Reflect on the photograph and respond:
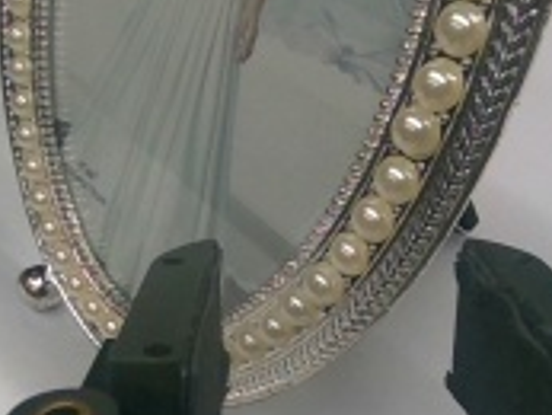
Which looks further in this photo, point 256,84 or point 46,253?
point 46,253

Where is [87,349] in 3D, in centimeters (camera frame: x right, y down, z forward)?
(-4.9, 3.7, 17.8)

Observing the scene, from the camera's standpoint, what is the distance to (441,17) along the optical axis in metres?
0.101

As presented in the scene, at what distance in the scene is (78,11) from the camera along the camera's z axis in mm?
149

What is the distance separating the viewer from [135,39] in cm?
13.7

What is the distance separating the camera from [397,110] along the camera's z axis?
8.9cm

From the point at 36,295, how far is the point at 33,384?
0.025 m

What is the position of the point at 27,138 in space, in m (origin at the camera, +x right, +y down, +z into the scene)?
(-0.059, -0.016, 0.167)

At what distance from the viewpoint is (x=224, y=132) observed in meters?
0.119

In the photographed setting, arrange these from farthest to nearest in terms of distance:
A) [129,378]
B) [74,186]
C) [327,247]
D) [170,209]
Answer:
1. [74,186]
2. [170,209]
3. [327,247]
4. [129,378]

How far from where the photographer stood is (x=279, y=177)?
0.352 ft

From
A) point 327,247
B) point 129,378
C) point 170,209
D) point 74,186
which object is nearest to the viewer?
point 129,378

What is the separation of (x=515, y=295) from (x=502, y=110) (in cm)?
2.5

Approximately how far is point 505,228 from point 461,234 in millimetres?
16

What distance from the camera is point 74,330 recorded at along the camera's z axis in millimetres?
182

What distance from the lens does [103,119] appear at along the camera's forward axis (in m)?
0.152

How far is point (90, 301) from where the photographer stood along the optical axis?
0.161 metres

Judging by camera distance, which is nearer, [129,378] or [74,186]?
[129,378]

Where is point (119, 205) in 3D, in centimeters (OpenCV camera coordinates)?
(-3.4, 0.0, 15.2)

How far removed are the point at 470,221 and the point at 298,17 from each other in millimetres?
137

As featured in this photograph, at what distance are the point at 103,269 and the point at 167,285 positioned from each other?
0.077 m

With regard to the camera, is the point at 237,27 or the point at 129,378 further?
the point at 237,27
